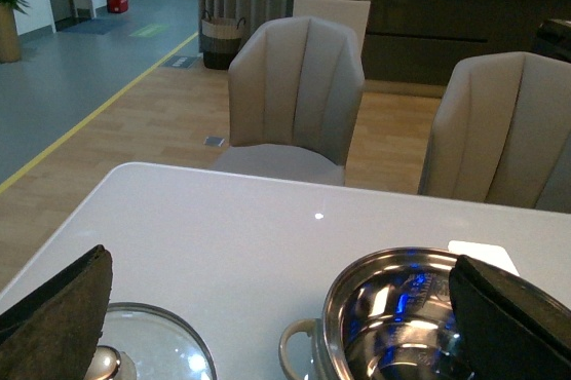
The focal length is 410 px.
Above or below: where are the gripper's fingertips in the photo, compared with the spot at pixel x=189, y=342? Above
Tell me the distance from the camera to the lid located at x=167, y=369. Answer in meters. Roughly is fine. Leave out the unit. 0.46
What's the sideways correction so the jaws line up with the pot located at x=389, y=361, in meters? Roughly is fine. right: 0.14
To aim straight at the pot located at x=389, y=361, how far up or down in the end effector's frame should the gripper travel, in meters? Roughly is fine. down: 0.30
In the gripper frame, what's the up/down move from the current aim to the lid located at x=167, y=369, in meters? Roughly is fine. down: 0.34
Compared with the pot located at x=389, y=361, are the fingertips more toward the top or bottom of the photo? Top
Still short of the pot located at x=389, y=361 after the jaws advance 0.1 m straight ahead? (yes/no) Yes
